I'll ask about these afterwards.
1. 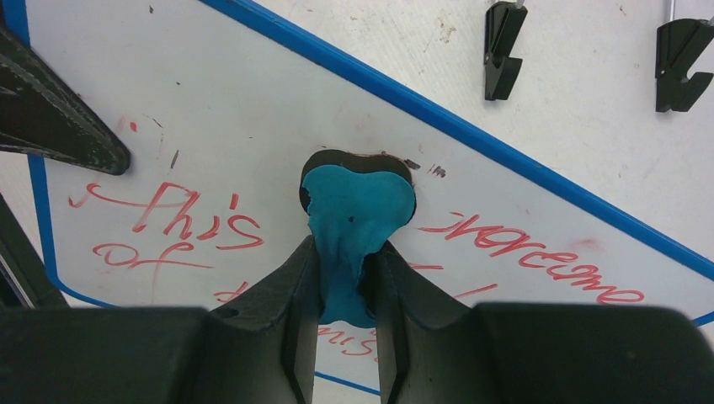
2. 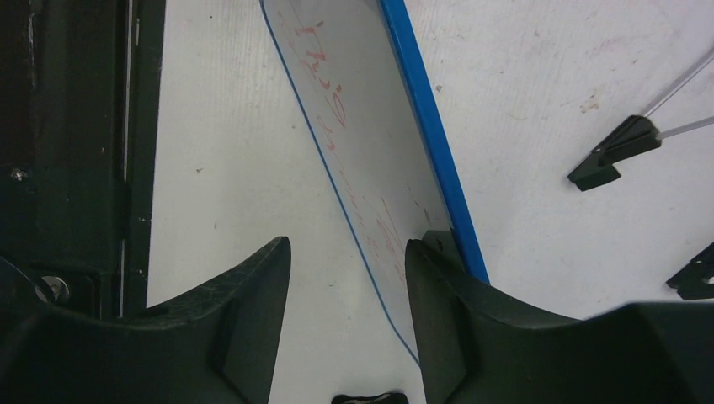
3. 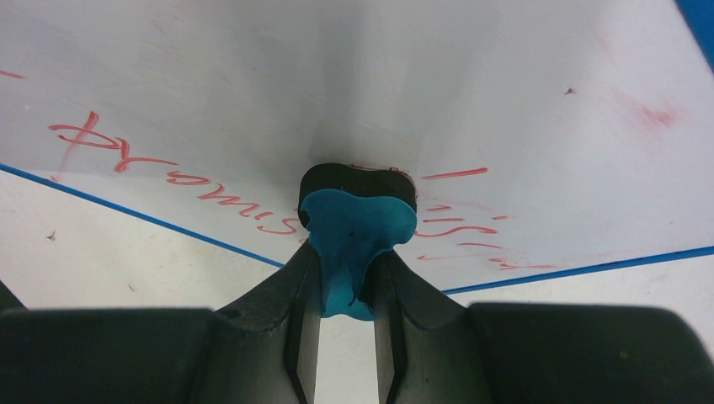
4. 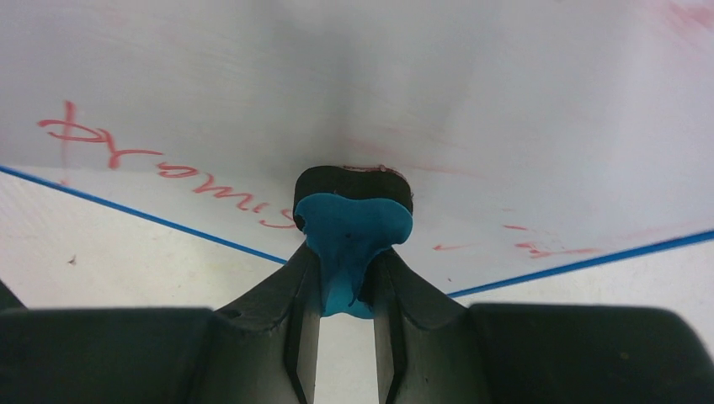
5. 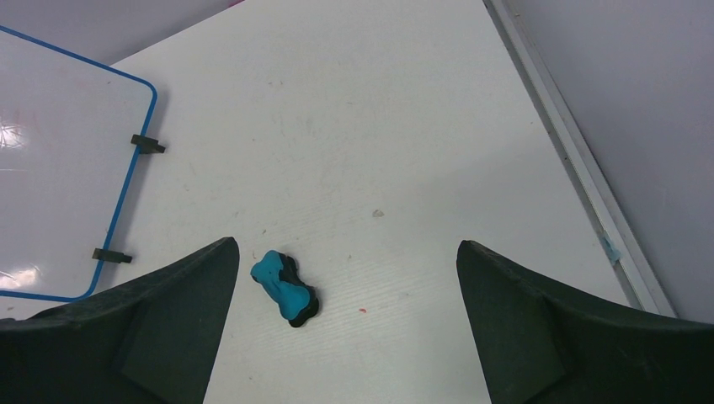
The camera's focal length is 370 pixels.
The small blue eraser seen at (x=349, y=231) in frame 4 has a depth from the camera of 12 centimetres.
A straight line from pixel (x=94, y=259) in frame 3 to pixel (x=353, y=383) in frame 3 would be 21 centimetres long.
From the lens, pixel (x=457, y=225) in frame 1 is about 15 centimetres away.
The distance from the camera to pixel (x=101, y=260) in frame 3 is 21 centimetres.
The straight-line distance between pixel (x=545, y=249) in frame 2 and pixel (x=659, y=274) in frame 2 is 12 centimetres.
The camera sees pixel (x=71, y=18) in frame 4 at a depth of 17 centimetres.
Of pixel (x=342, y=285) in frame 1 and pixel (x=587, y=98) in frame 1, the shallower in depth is pixel (x=342, y=285) in frame 1.
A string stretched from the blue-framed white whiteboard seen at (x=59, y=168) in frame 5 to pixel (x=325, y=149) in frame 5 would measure 33 centimetres.
